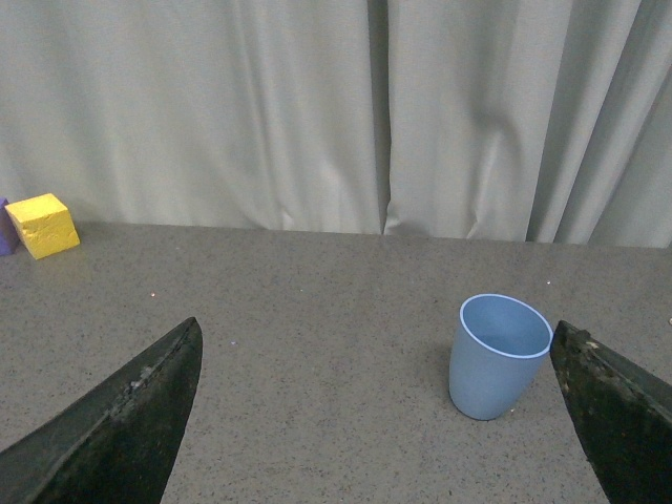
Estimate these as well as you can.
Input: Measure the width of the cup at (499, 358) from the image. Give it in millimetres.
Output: That'd be about 73 millimetres.
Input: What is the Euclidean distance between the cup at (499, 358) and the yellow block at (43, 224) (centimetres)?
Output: Roughly 57.8 centimetres in a straight line.
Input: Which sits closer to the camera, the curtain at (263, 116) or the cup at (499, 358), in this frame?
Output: Closer: the cup
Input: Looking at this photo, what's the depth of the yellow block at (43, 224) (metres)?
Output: Roughly 0.553 metres from the viewpoint.
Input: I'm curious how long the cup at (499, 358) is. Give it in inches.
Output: I'd guess 4.7 inches.
